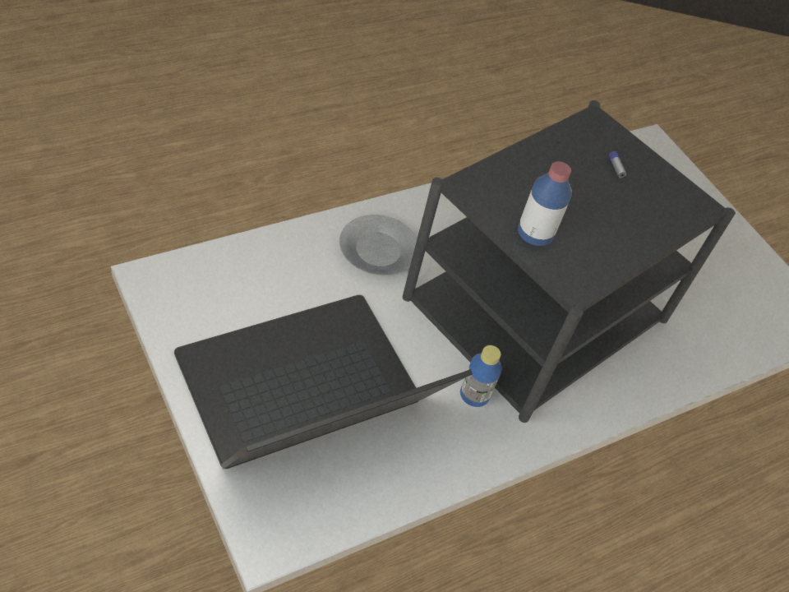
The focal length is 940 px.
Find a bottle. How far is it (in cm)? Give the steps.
Pixel: (546, 205)
Opposite edges: (529, 195), (565, 210)
Span in the image = √((565 − 529)² + (210 − 195)²) = 39 px
Real span ≈ 5.7 cm
Depth = focal length × real span ÷ span in the image = 940 × 5.7 ÷ 39 = 137.4 cm
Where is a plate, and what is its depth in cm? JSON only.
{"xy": [378, 244], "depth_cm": 179.0}
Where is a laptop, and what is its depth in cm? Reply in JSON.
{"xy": [297, 379], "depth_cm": 156.0}
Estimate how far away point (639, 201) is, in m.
1.537
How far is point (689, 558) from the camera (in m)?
2.501
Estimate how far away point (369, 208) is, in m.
1.852
